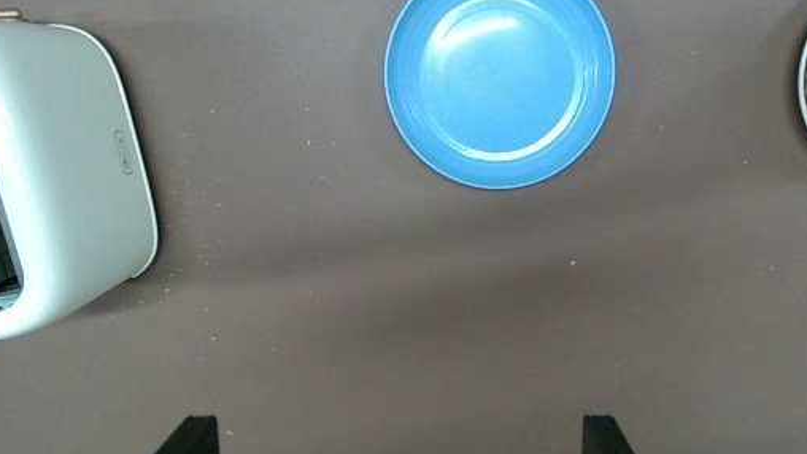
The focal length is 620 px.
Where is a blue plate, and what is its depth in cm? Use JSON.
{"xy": [498, 69], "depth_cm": 54.3}
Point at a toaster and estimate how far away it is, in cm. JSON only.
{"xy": [40, 189], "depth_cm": 41.3}
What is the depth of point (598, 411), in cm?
61.5
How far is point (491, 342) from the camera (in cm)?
60.0
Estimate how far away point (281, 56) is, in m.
0.548
